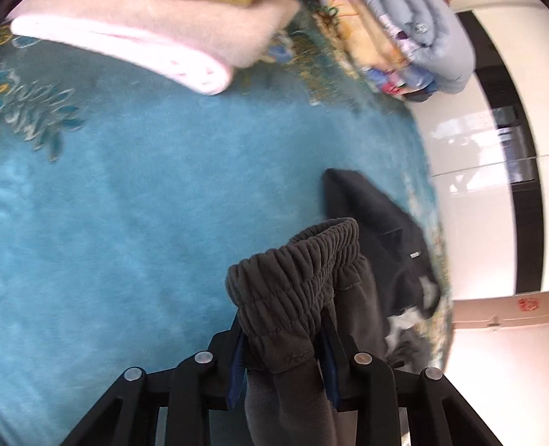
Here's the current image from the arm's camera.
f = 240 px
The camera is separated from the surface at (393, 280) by 28.0 centimeters.
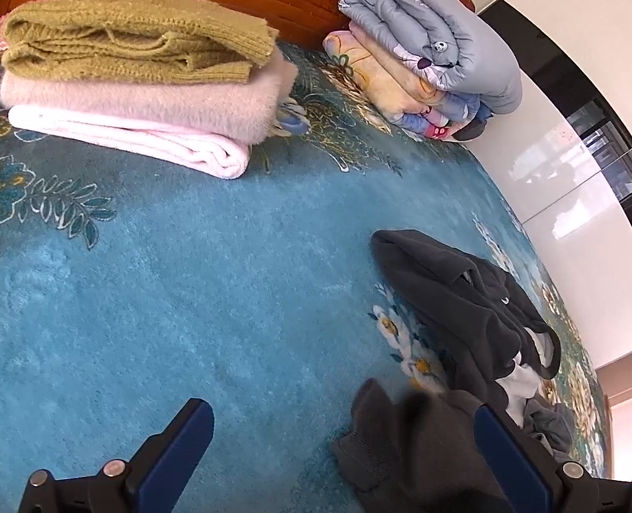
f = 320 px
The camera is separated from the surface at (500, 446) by 7.3 centimeters.
